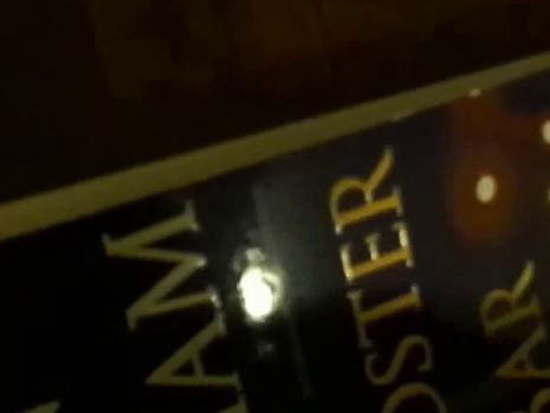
> What's the distance from my viewpoint to pixel (109, 49)?
16.6 cm
> the depth at pixel (76, 58)?
16.4 cm
> What depth would a depth sensor at the camera report for pixel (70, 178)?
16.3 cm
> Guess how far pixel (464, 31) is from the lens.
19.5 cm
> Camera distance of pixel (141, 140)?
16.7 cm
> Range to pixel (84, 121)?
16.4 cm
